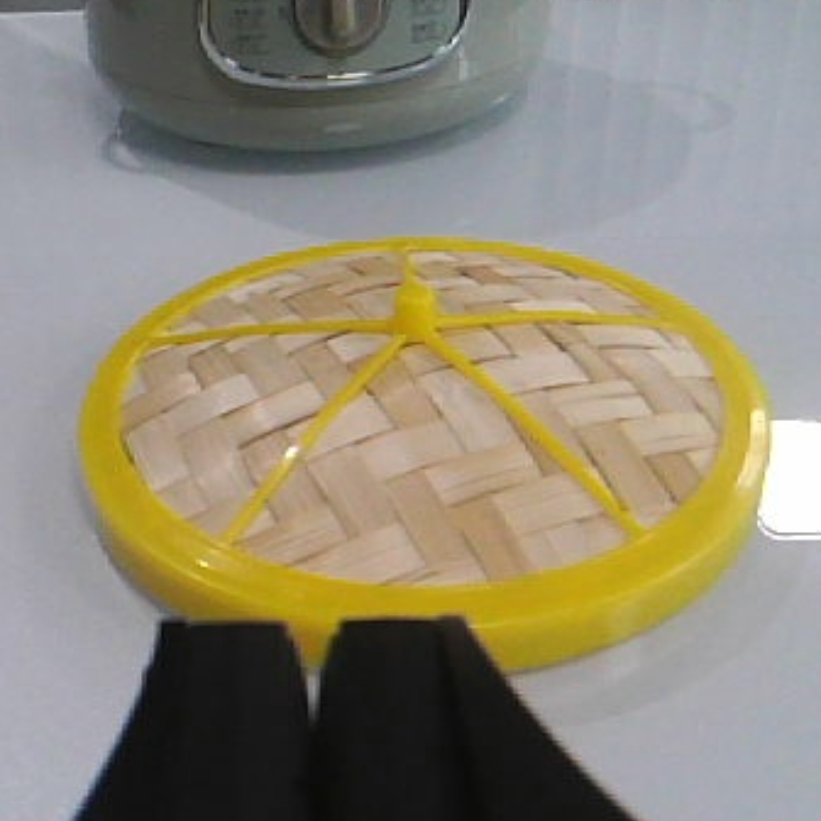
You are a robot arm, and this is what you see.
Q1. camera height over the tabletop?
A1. About 9.6 in.

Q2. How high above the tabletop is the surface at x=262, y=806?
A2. About 6.8 in.

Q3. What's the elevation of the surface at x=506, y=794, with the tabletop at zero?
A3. About 6.9 in.

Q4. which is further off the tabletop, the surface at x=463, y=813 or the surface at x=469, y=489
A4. The surface at x=463, y=813.

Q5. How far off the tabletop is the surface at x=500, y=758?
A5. About 6.8 in.

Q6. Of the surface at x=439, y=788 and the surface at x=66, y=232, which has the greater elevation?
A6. The surface at x=439, y=788.

